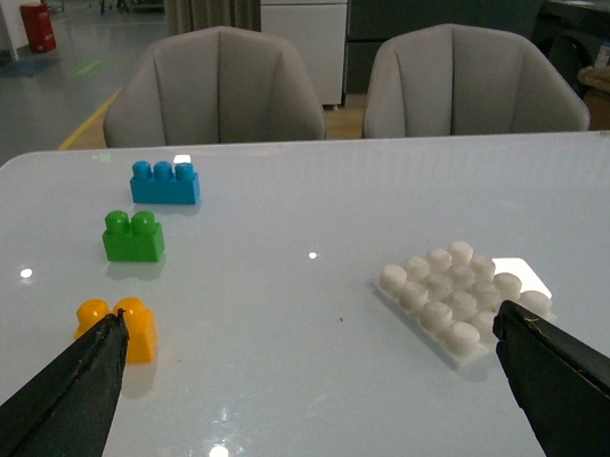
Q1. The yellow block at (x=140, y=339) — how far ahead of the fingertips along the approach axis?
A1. Approx. 0.213 m.

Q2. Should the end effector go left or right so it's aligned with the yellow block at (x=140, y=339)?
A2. Left.

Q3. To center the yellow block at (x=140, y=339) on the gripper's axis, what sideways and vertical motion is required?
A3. 0.112 m left; 0.229 m down.

